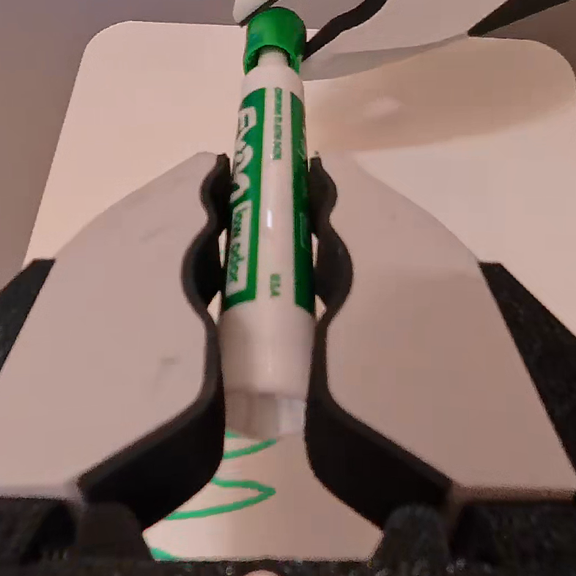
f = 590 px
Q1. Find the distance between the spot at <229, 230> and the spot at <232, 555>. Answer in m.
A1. 0.135 meters

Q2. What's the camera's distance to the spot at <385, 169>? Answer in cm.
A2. 25.1 centimeters

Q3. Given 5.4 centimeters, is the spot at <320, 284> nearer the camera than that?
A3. no

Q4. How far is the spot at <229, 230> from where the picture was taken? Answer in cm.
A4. 11.5 centimeters

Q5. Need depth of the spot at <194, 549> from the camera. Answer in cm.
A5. 20.9 centimeters

